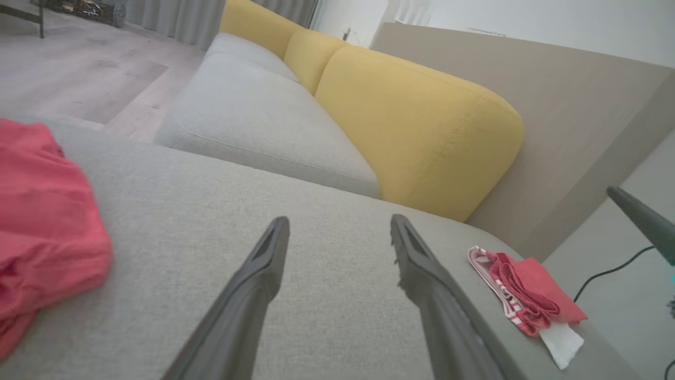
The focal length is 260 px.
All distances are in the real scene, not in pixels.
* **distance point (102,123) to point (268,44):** 192.4 centimeters
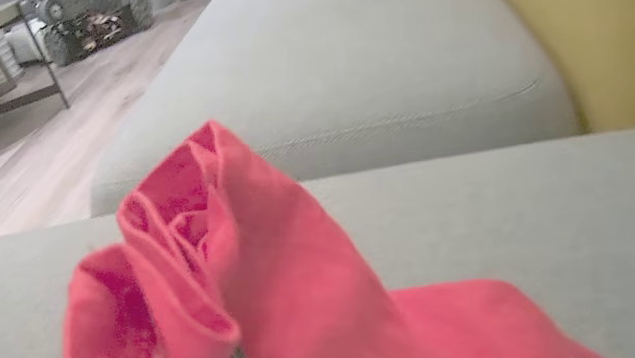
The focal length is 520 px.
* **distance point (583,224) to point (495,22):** 45.8 centimeters
